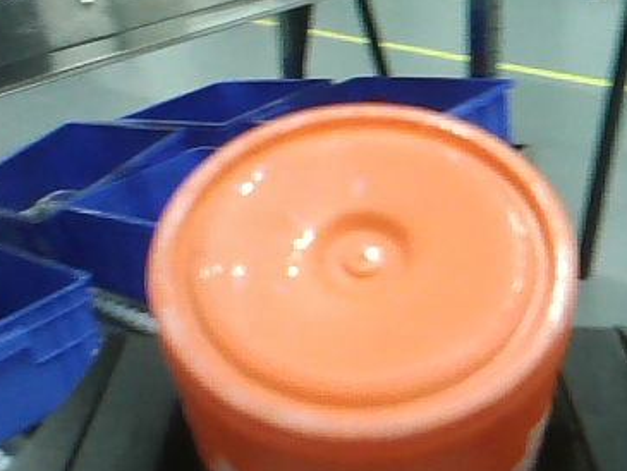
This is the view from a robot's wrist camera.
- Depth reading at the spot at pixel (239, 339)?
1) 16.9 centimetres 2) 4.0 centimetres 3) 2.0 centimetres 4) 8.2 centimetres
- 4) 8.2 centimetres
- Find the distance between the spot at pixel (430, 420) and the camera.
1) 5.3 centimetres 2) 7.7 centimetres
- 2) 7.7 centimetres
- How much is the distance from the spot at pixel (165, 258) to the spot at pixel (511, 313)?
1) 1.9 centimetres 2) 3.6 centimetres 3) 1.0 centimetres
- 2) 3.6 centimetres
